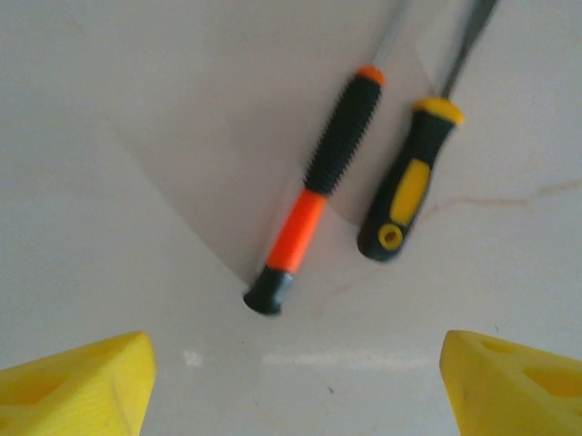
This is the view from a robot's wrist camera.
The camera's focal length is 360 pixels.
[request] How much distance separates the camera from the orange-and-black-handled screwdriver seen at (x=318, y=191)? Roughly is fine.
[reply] Roughly 13 centimeters from the viewpoint.
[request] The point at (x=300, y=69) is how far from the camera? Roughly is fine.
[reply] The point at (x=300, y=69) sits about 13 centimeters away.
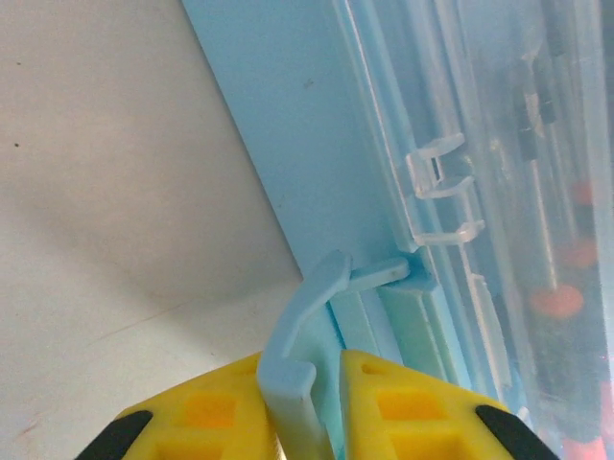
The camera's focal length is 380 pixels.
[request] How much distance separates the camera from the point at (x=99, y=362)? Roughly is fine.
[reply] Roughly 11 centimeters from the viewpoint.
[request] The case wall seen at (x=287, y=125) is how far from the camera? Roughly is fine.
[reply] The case wall seen at (x=287, y=125) sits about 11 centimeters away.
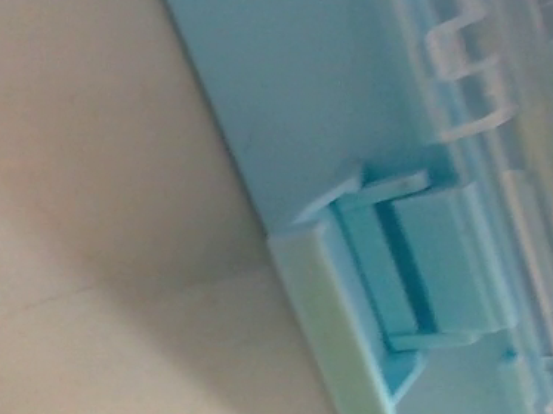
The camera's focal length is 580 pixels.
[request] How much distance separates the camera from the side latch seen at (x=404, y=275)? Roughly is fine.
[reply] Roughly 13 centimeters from the viewpoint.
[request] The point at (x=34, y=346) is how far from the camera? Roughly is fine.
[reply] The point at (x=34, y=346) sits about 12 centimeters away.
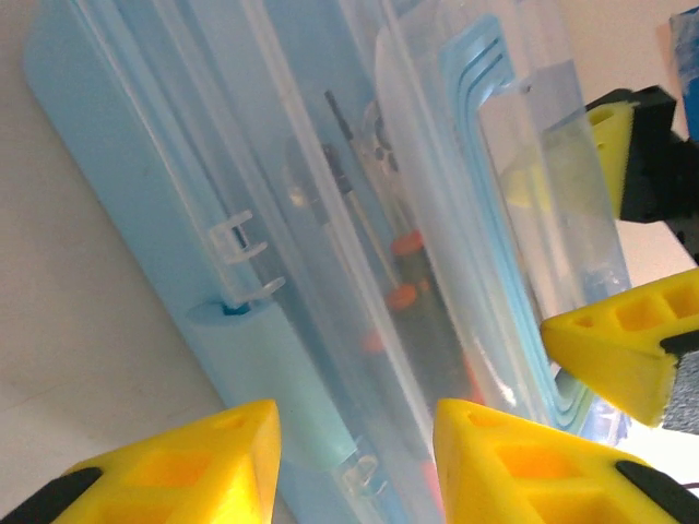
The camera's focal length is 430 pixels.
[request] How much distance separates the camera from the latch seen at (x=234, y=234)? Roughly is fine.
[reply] Roughly 11 centimeters from the viewpoint.
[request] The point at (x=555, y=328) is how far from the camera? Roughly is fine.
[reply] The point at (x=555, y=328) sits about 13 centimeters away.
